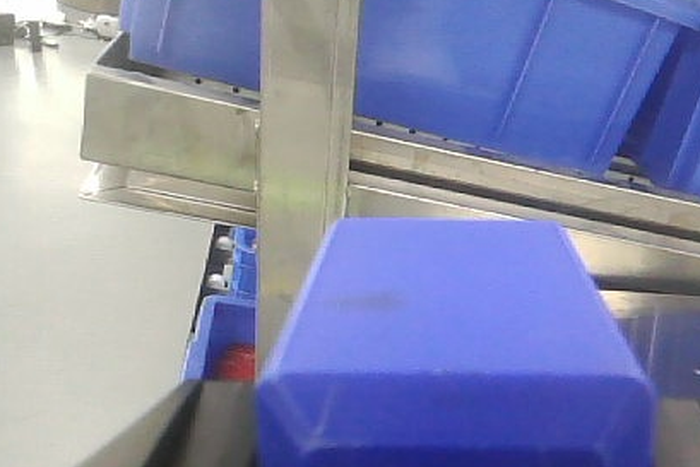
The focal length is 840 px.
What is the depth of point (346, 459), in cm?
8.3
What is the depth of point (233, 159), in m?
0.625
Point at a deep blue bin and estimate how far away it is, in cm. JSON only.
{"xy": [456, 413], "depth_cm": 8.4}
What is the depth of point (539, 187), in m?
0.683
